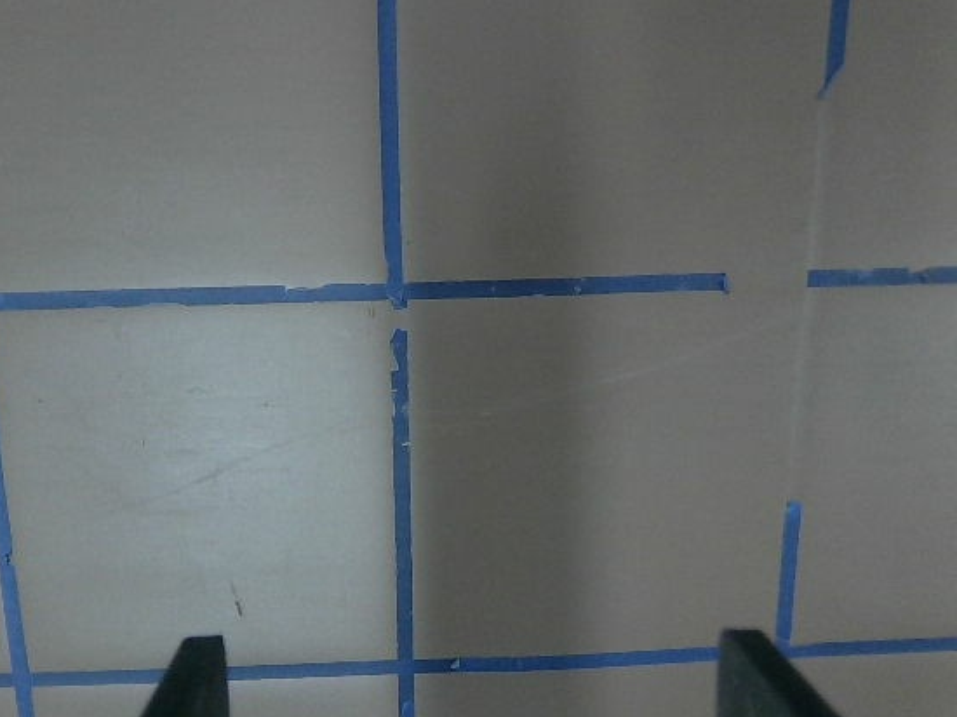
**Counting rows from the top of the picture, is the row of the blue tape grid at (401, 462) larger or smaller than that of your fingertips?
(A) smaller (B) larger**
(A) smaller

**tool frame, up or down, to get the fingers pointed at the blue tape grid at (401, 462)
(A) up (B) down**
(B) down

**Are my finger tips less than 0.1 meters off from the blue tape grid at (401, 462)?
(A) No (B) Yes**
(A) No

